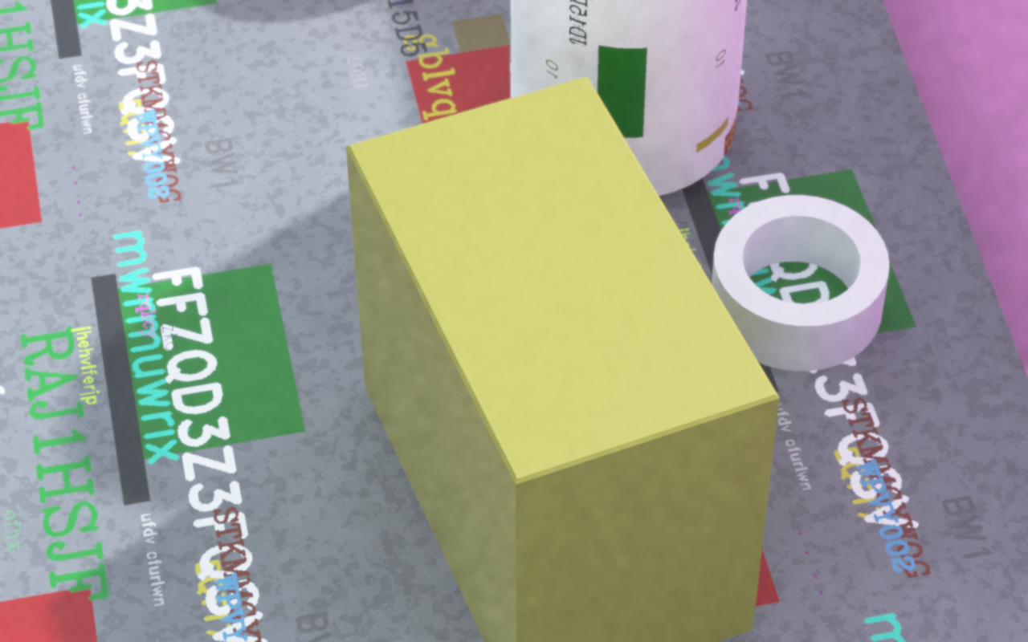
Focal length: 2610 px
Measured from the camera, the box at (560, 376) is 0.584 m away.
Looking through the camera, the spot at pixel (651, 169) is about 0.731 m away.
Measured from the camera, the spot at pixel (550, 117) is 0.636 m away.
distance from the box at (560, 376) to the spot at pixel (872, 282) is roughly 0.147 m
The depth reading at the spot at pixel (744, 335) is 0.705 m.
